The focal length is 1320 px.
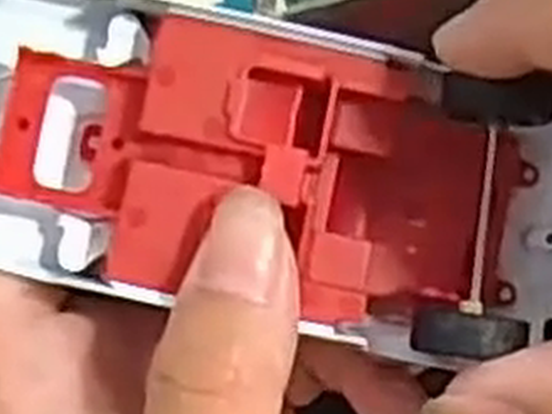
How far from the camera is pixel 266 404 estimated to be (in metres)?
0.211

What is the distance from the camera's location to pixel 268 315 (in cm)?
21.5

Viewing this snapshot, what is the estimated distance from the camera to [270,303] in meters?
0.216

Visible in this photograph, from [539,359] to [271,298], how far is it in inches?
1.77

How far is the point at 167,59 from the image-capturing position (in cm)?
23.1

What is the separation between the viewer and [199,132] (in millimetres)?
231

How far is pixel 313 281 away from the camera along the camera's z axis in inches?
9.23

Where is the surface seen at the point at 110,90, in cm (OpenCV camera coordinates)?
(-3.0, -2.1, 23.7)

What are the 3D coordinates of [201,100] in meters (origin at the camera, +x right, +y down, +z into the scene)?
(-0.013, -0.019, 0.230)

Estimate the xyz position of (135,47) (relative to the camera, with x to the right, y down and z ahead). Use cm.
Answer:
(-2.5, -2.9, 23.8)

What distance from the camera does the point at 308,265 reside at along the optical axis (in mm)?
235

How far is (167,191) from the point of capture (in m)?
0.230

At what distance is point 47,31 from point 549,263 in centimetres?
10.5

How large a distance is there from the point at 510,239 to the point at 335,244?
3.8 cm

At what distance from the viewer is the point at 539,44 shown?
20.5 cm
